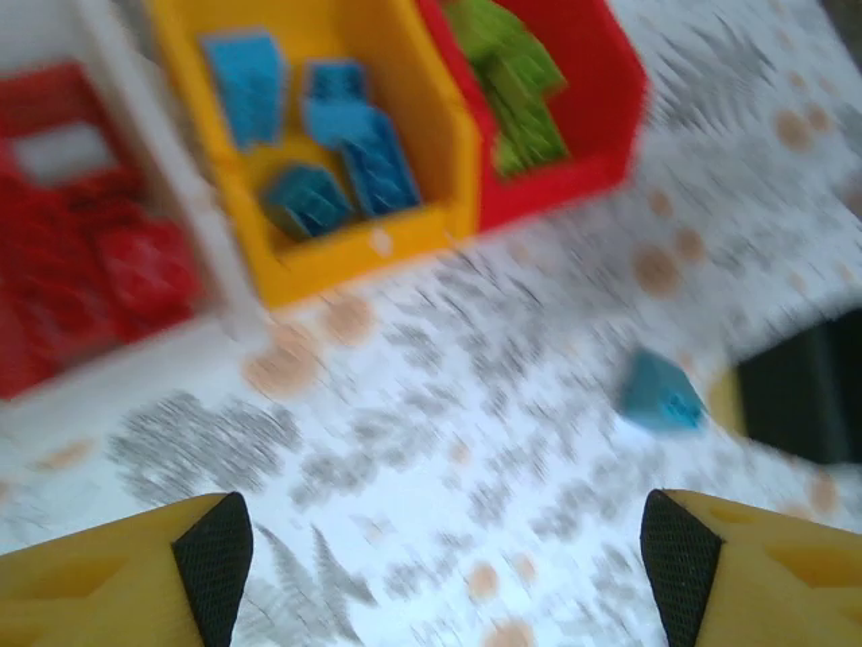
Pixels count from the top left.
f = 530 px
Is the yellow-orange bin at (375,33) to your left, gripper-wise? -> Yes.
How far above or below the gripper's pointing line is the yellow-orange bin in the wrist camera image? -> Up: 9.1 centimetres.
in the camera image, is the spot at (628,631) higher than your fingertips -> No.
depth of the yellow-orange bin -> 29.0 centimetres.
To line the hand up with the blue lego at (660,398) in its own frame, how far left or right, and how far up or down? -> Right: 12.8 centimetres and down: 9.9 centimetres.
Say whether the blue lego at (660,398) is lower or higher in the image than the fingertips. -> Higher.
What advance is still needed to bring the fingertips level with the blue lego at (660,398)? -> 18.5 centimetres.
